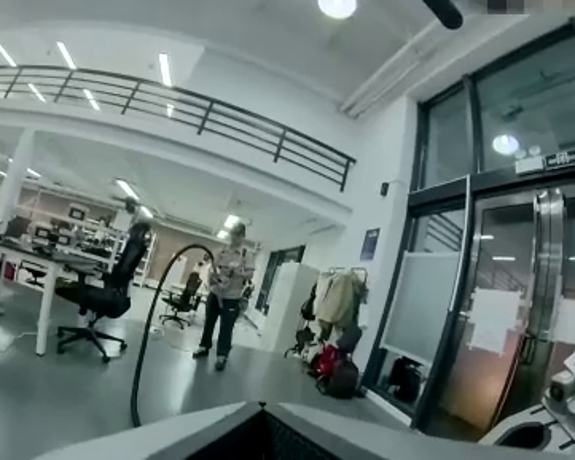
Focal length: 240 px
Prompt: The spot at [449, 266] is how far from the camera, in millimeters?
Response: Somewhere near 2421 millimeters.

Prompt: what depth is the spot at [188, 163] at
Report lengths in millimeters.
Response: It's 3346 millimeters away.

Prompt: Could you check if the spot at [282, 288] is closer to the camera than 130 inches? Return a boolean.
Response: False

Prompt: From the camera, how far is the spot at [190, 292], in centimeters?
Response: About 422.9 centimeters.

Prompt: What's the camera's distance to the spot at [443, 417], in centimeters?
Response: Roughly 165.7 centimeters.

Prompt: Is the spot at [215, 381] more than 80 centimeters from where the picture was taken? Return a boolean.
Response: True

